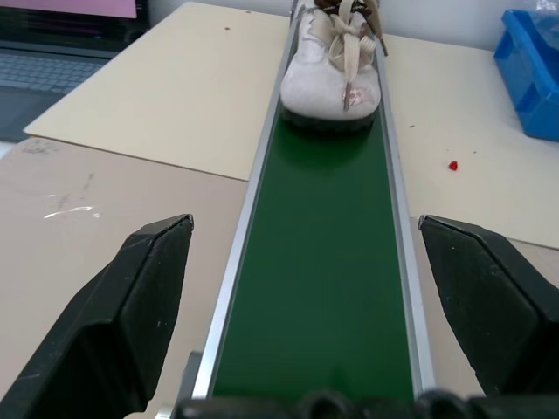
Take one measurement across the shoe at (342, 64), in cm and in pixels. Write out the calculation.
Actual size ≈ 5.9 cm
Edge pixels: (290, 64), (372, 65)
Size in the image = √((372 - 290)² + (65 - 64)²) = 82 px
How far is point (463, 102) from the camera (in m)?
0.417
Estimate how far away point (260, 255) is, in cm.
16.8
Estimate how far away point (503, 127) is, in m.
0.386
